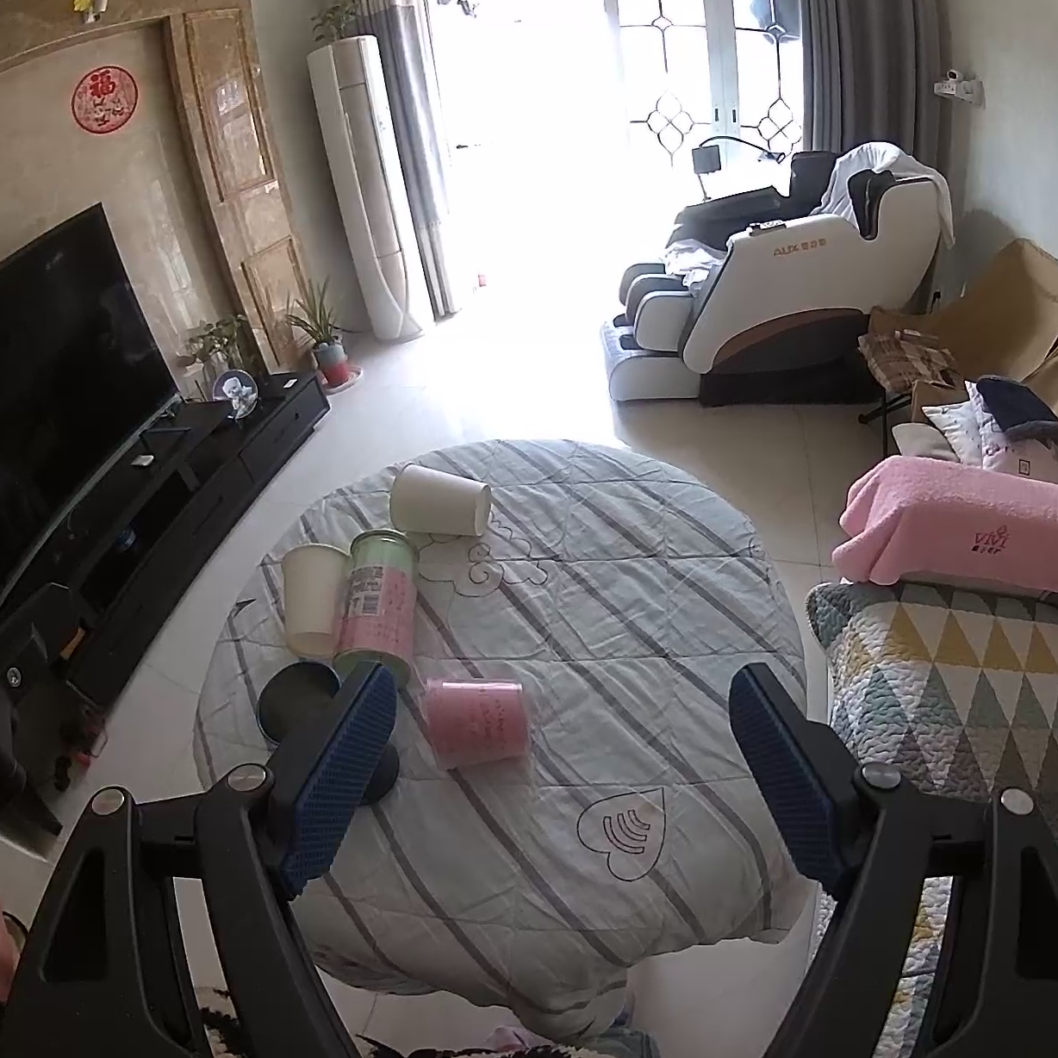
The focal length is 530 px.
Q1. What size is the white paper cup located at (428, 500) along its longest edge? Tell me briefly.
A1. Somewhere around 10.0 centimeters.

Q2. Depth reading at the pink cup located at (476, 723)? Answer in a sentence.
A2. I'd estimate 33.9 centimeters.

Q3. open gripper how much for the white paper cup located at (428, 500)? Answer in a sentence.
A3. It measures about 6.0 centimeters.

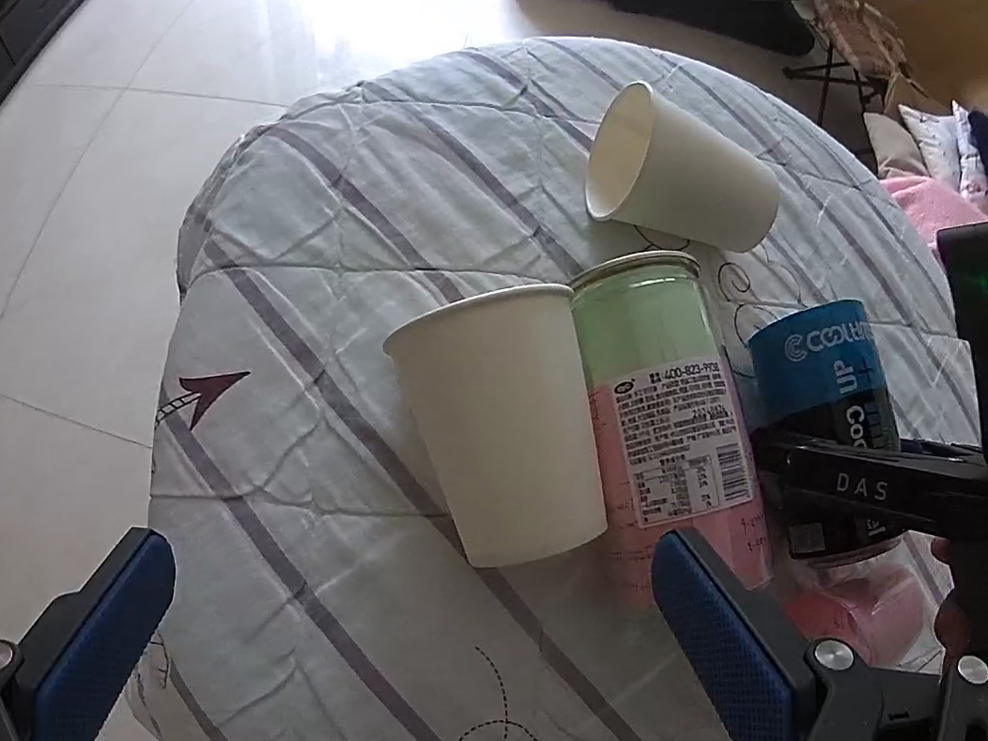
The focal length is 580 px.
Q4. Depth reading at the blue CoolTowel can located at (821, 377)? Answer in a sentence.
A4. I'd estimate 20.0 centimeters.

